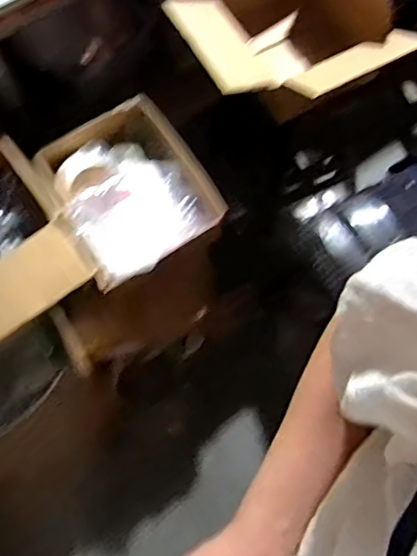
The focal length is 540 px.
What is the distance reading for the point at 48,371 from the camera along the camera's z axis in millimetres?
1343

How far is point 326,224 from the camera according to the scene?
3.074ft

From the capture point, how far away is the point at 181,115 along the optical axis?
1.446 meters

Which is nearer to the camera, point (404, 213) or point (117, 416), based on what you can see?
point (404, 213)

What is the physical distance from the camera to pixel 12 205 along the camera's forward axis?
98.1cm

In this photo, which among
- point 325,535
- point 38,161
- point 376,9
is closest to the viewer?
point 325,535

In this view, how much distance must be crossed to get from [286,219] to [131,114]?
1.946ft

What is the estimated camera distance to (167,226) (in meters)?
1.077

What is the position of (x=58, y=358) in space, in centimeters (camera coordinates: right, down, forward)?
(-36.7, 19.1, 135.3)

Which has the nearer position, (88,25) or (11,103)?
(11,103)

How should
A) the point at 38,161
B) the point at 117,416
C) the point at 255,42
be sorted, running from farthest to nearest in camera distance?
the point at 117,416 > the point at 255,42 > the point at 38,161

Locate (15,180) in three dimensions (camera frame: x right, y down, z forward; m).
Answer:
(-0.356, -0.182, 0.981)

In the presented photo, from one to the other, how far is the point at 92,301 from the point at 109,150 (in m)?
0.459

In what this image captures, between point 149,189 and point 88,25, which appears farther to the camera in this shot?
point 88,25

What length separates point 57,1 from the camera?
0.878 metres

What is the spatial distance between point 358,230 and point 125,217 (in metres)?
0.455

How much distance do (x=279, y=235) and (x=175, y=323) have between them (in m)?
0.377

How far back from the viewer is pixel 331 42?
1.157m

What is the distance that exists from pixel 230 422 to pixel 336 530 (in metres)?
1.040

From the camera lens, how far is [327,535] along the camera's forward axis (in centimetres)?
43.6

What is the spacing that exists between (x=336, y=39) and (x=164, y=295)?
2.534ft

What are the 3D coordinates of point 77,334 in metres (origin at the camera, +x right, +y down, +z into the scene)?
(-0.327, 0.137, 1.372)

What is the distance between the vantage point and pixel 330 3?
105.3 centimetres
